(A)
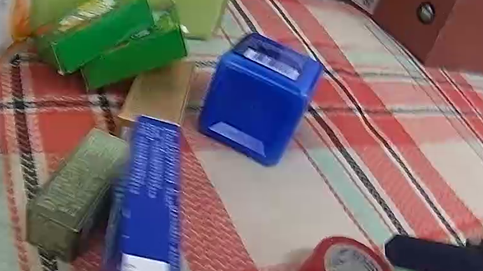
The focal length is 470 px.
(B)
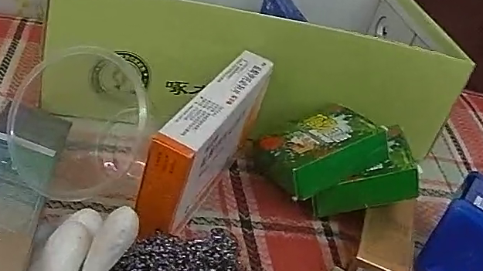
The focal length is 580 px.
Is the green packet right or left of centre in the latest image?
right
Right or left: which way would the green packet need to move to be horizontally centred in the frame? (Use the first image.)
right
